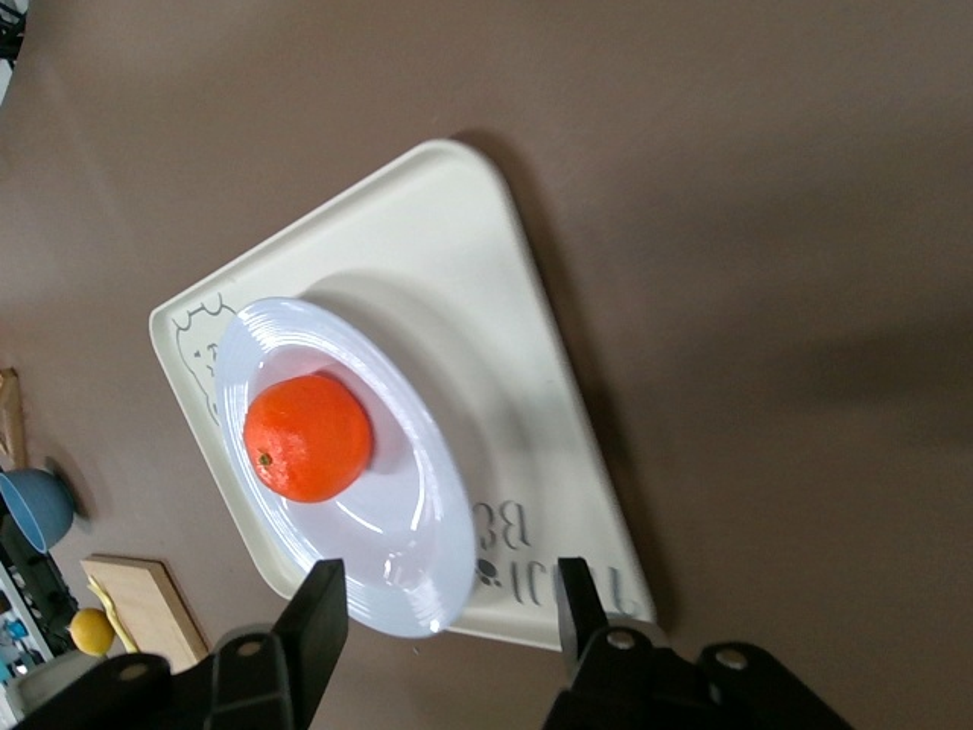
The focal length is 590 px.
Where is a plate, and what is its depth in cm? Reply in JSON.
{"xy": [400, 525], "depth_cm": 38.1}
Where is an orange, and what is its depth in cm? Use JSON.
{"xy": [306, 426], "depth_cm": 32.2}
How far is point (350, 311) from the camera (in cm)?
33.9
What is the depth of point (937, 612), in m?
0.21
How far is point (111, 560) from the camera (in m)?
0.85
